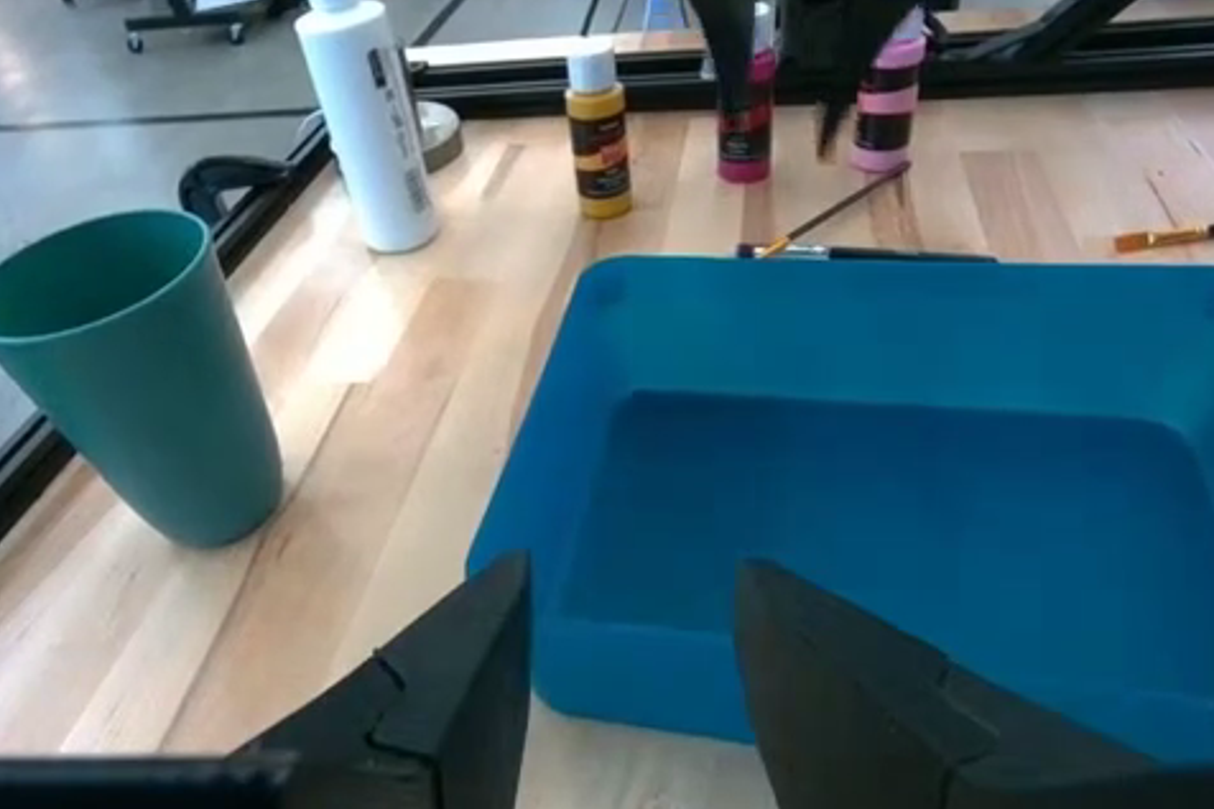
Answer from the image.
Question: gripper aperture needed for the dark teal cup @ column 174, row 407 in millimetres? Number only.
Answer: 79

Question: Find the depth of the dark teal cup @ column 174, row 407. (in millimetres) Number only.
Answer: 304

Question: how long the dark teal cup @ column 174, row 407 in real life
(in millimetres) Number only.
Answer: 131

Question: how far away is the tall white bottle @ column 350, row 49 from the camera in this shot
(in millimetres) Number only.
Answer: 433

